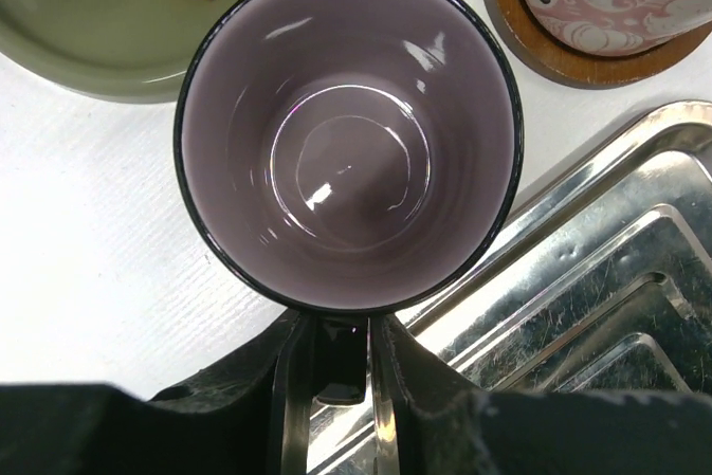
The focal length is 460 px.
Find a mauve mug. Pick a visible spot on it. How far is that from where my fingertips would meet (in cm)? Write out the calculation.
Where the fingertips would meet: at (344, 305), depth ≈ 14.9 cm
Mauve mug: at (348, 110), depth ≈ 14.3 cm
Ahead = object depth - fingertip depth = 14.3 - 14.9 = -0.6 cm
Right of the fingertips ≈ 0.1 cm
Down from the fingertips ≈ -6.1 cm
Distance = √(ahead² + right² + down²) = √((-0.6)² + 0.1² + (-6.1)²) = 6.1 cm
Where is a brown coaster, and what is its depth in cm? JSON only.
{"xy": [585, 71], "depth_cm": 19.7}
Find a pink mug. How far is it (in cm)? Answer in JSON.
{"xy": [609, 25], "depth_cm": 16.4}
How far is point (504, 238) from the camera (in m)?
0.209
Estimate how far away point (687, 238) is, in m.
0.214
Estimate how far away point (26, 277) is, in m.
0.211
